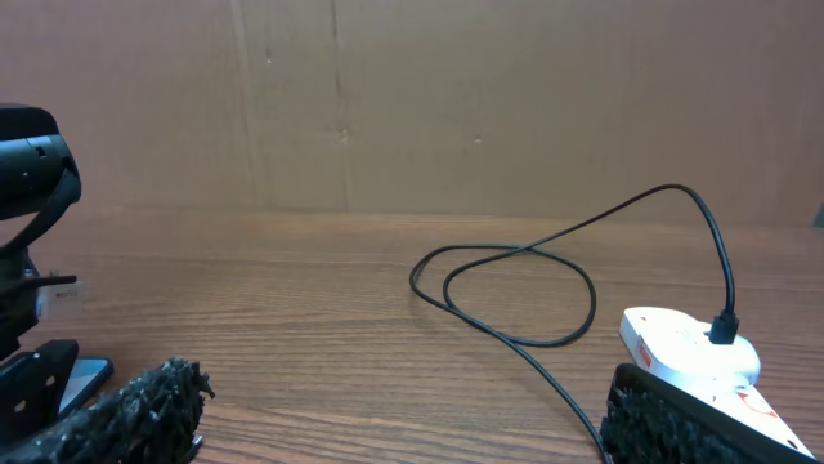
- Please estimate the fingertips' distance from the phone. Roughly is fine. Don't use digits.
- thirty-six centimetres
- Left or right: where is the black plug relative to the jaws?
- right
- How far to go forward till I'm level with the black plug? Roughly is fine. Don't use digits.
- sixteen centimetres
